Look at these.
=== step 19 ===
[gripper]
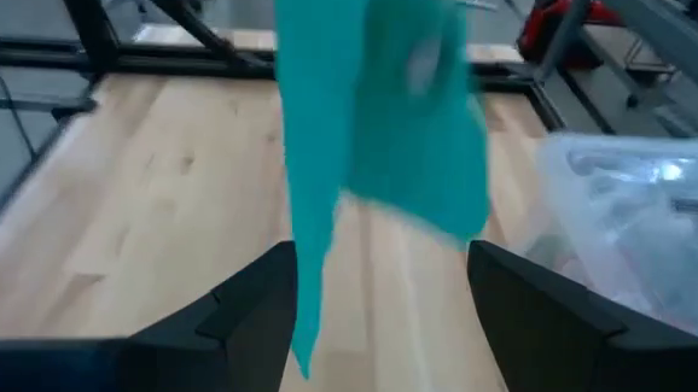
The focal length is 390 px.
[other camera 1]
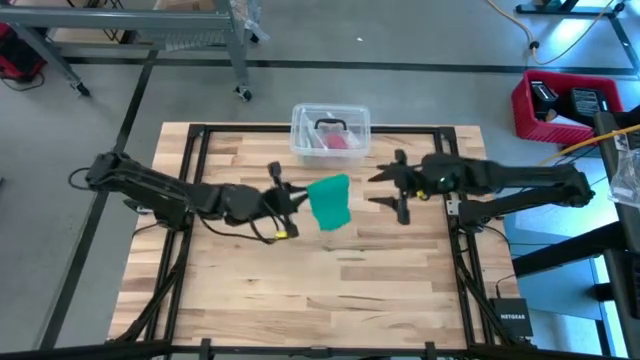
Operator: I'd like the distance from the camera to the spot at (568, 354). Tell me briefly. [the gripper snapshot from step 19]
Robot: Somewhere near 6.5 cm.
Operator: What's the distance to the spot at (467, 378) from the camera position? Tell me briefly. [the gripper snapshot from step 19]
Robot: Looks like 35.8 cm.
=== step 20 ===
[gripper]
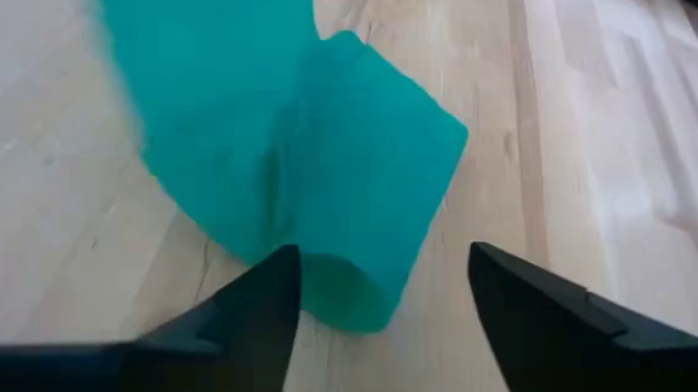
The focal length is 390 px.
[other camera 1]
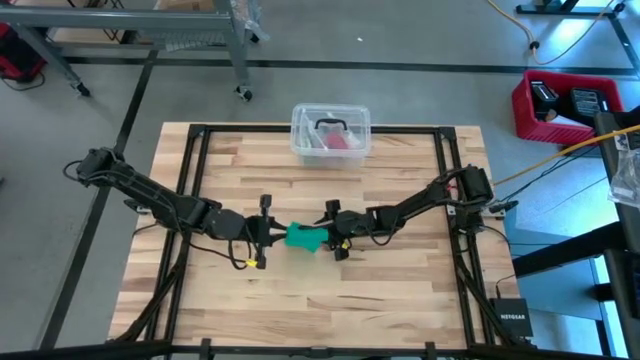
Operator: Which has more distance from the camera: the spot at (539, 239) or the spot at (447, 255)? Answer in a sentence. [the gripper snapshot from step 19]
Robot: The spot at (447, 255) is further away.
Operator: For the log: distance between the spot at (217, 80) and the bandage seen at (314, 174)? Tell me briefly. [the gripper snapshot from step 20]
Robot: 4.9 cm
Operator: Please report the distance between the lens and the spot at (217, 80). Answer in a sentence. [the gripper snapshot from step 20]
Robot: That's 13.9 cm.
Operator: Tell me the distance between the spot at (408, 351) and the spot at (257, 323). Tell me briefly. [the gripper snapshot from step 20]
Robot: Best guess: 7.0 cm.
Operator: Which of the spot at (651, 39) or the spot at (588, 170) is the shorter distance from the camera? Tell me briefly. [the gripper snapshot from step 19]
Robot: The spot at (588, 170), by the look of it.
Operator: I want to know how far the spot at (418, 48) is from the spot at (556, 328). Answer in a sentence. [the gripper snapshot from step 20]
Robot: I get 16.8 cm.
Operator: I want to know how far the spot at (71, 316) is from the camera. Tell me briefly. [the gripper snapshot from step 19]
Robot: Estimated at 37.1 cm.
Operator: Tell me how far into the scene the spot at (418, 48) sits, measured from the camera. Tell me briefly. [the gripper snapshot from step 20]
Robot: Looks like 20.3 cm.
